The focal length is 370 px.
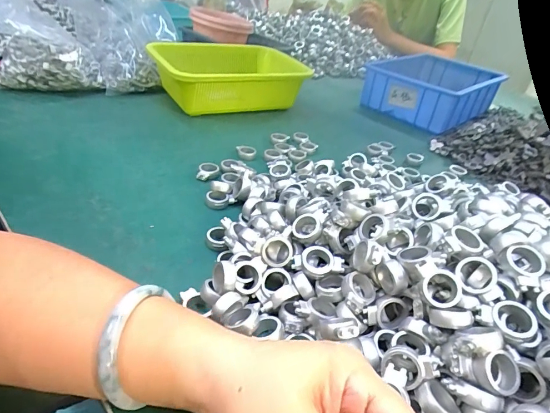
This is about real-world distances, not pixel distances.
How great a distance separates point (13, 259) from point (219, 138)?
35.9 centimetres

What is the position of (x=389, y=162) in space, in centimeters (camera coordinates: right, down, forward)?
(17.1, -6.5, 55.4)

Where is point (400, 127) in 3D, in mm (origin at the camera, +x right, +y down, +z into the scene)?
(240, -151, 711)

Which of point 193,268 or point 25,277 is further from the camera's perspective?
point 193,268

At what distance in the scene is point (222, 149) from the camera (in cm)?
52.9

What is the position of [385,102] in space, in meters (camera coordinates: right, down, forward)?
(0.224, -0.210, 0.750)

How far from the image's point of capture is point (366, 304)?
0.898 feet

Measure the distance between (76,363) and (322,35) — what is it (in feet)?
3.26

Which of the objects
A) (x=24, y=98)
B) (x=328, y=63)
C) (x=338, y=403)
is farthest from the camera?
(x=328, y=63)

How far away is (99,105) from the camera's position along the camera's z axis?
1.944 feet

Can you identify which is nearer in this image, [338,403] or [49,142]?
[338,403]

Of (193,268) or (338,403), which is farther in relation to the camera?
(193,268)

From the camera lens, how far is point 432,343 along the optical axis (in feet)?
0.82

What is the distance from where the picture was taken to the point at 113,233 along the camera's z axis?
1.159 ft

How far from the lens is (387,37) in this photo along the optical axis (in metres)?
1.13

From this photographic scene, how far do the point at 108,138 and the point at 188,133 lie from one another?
109mm

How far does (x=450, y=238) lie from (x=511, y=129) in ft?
1.43

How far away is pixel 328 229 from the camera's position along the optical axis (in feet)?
1.04

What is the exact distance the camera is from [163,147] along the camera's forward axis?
1.664 ft

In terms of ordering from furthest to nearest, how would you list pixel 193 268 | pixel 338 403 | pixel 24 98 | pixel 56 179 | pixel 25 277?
pixel 24 98, pixel 56 179, pixel 193 268, pixel 25 277, pixel 338 403

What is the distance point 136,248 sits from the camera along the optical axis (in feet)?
1.12

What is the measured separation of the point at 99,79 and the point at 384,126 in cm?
51.9

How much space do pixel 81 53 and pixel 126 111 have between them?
139 millimetres
